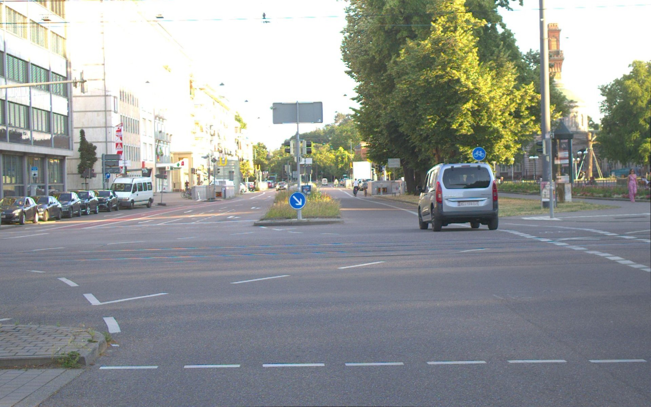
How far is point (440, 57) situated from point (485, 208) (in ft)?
98.7

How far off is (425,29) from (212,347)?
5918 cm

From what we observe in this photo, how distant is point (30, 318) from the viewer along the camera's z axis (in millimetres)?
13752

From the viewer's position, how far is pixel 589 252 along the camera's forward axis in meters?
22.0

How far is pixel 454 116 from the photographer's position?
61.6 metres

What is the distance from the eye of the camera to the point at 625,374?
949 centimetres

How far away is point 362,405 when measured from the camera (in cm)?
829

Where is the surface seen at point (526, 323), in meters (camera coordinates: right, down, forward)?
(2.26, 1.36, 12.90)

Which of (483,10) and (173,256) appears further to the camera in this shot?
(483,10)

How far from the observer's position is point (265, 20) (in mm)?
26340

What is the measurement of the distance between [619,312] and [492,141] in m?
45.5

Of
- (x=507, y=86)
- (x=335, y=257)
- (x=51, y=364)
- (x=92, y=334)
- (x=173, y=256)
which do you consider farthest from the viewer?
(x=507, y=86)

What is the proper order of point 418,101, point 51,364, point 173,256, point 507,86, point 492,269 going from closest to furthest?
1. point 51,364
2. point 492,269
3. point 173,256
4. point 507,86
5. point 418,101

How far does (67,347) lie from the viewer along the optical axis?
415 inches

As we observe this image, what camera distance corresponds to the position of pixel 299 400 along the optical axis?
8.52 metres

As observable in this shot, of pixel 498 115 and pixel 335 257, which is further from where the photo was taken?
pixel 498 115

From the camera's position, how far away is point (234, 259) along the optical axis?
22.7 meters

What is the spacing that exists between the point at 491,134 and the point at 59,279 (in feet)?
137

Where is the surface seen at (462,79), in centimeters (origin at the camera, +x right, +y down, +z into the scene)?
(717, -615, 6000)

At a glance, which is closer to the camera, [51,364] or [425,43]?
[51,364]

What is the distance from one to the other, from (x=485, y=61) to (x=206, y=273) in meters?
41.2

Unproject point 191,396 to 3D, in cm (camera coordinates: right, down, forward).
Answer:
(-99, 147, 871)

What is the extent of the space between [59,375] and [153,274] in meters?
9.61
